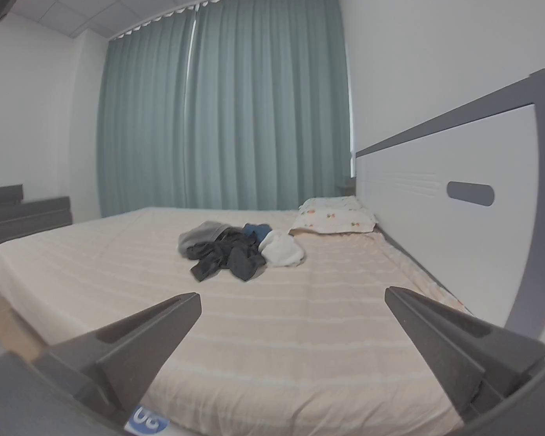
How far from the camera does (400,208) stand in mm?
681

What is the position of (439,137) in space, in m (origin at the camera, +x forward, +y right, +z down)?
(0.390, 0.425, -0.193)

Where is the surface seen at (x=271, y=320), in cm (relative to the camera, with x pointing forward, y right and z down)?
(42.5, -0.5, 22.3)

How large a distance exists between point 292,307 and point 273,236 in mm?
283

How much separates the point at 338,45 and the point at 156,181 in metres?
2.449

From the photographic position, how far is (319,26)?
147.5 centimetres

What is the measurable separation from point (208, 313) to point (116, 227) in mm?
1140

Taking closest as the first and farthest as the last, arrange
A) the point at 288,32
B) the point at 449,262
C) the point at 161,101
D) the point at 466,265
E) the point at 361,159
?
the point at 466,265
the point at 449,262
the point at 361,159
the point at 288,32
the point at 161,101

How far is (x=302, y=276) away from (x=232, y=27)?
250.1 cm

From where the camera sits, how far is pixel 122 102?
2050mm

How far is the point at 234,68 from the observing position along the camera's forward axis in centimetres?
172.1

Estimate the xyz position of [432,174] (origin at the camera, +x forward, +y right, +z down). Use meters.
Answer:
(0.448, 0.435, -0.108)

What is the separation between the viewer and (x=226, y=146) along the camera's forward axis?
1.920 metres

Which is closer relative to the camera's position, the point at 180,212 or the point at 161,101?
the point at 180,212

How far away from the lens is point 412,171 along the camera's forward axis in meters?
0.571

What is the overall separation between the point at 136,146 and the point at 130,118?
39.8 centimetres

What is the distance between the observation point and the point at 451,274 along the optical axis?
14.53 inches

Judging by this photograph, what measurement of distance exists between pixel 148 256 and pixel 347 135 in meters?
1.783

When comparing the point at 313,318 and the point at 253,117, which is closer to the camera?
the point at 313,318

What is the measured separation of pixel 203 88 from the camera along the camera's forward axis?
5.999 feet

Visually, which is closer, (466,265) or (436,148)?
(466,265)

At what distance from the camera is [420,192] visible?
0.528 metres

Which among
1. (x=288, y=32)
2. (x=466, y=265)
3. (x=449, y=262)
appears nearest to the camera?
(x=466, y=265)
